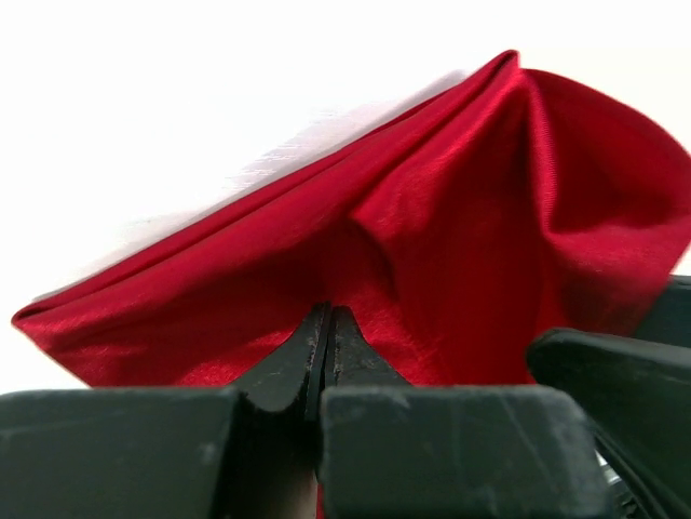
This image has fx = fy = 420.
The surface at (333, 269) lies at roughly 13.5 cm from the camera.
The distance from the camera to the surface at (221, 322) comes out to 12.9 cm.
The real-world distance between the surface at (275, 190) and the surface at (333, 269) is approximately 3.0 cm.
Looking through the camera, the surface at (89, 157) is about 10.7 cm away.
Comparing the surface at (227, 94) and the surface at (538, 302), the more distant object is the surface at (538, 302).
